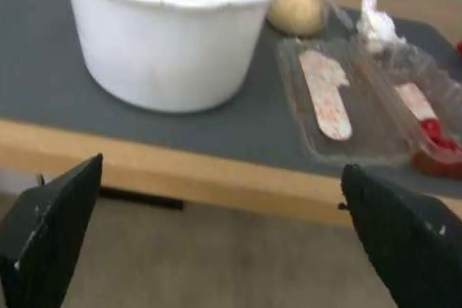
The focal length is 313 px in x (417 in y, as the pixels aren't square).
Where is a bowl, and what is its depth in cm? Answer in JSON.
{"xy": [166, 26], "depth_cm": 24.8}
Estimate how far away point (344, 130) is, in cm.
32.4
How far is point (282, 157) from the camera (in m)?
0.30
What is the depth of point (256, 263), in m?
1.19
